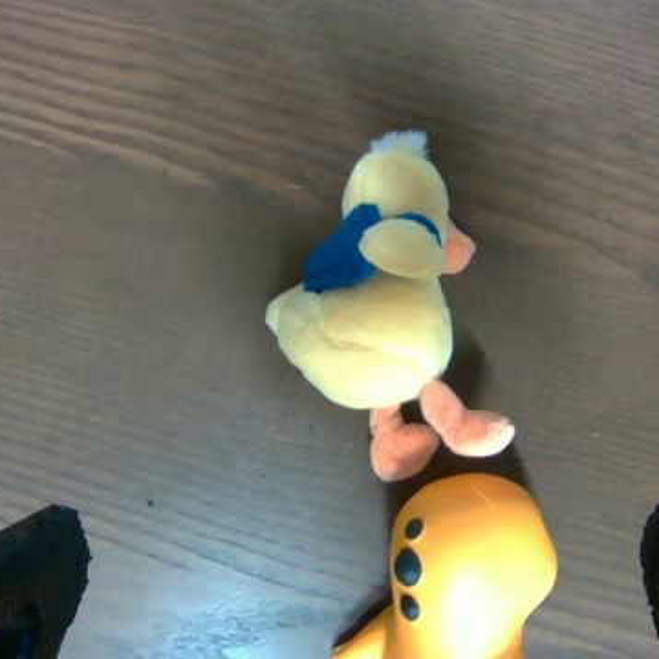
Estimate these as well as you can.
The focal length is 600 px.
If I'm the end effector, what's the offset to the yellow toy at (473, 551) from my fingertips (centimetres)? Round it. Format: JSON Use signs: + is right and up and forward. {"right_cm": 4, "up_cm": -10, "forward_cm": 9}
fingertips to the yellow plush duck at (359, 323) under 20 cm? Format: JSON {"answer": true}
